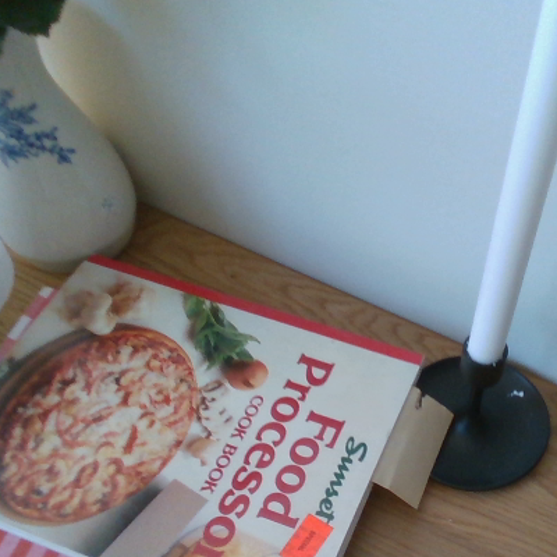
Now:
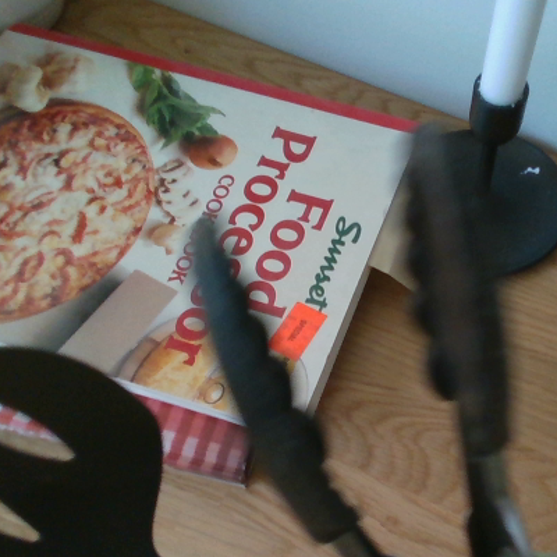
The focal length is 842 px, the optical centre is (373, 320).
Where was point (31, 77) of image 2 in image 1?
[102, 303]
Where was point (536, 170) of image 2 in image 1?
[521, 394]
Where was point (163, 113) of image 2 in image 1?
[209, 339]
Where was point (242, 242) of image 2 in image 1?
[266, 457]
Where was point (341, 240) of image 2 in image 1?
[350, 458]
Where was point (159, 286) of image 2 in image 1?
[192, 495]
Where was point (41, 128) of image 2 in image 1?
[106, 350]
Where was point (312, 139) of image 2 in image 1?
[331, 366]
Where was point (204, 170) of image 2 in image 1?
[238, 391]
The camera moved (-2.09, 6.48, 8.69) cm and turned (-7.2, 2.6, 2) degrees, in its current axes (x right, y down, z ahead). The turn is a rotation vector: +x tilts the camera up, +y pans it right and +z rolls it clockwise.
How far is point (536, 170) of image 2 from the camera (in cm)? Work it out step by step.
Same point in image 1: (521, 394)
Lens distortion: small
With the camera's turn undone = (521, 394) rotated by (7.2, -2.6, -2) degrees = (482, 283)
Disparity in y = 283 − 170 = 113 px
Pixels from centre = 283 − 320 = -37 px
Depth = (focal length × move down − pixels from centre × move ahead) ÷ disparity = (842 × 6.48 − (-37) × 8.69) ÷ 113 = (5456.16 − (-321.53)) ÷ 113 = 5777.69 ÷ 113 = 51.1 cm
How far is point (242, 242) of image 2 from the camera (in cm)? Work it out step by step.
Same point in image 1: (266, 457)
Lens distortion: small
With the camera's turn undone = (266, 457) rotated by (7.2, -2.6, -2) degrees = (231, 355)
Disparity in y = 355 − 242 = 113 px
Pixels from centre = 355 − 320 = 35 px
Depth = (focal length × move down − pixels from centre × move ahead) ÷ disparity = (842 × 6.48 − 35 × 8.69) ÷ 113 = (5456.16 − 304.15) ÷ 113 = 5152.01 ÷ 113 = 45.6 cm
